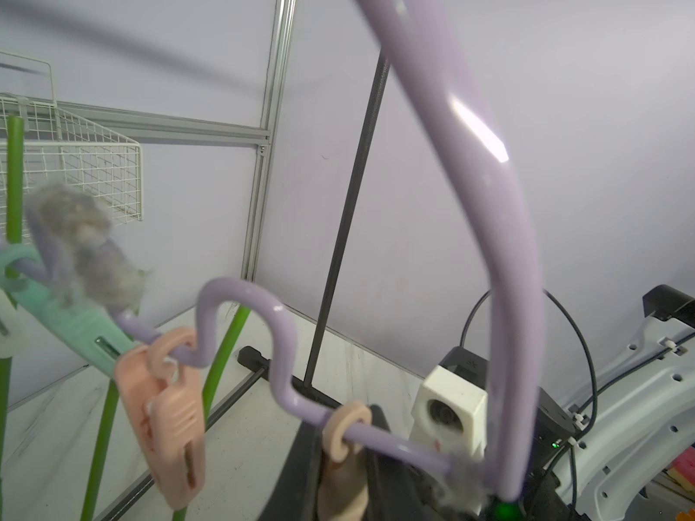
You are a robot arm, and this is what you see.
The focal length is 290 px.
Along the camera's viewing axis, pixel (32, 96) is 340 millimeters out.
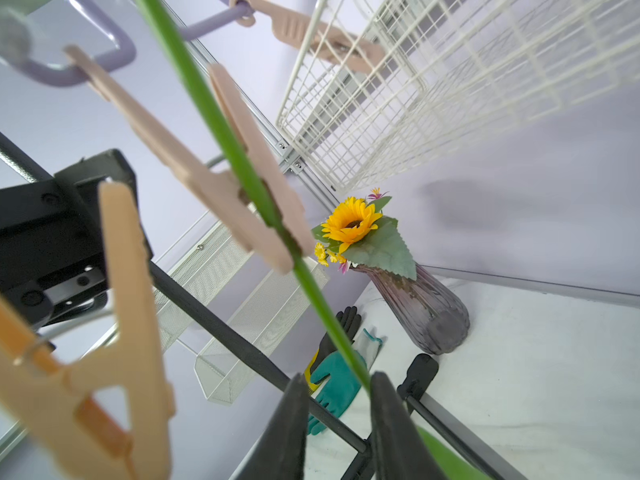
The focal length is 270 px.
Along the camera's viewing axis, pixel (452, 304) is 412 millimeters out.
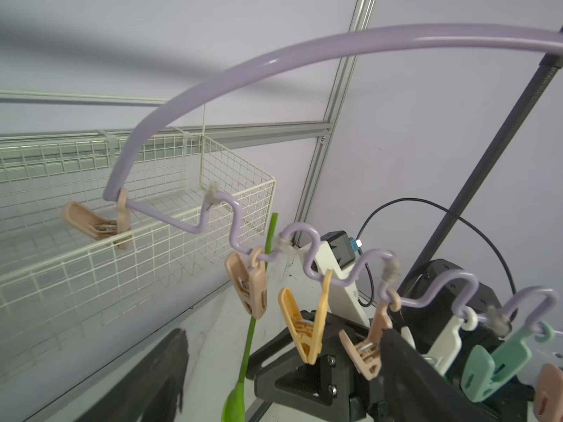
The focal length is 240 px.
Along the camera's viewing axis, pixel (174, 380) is 80 millimeters out.
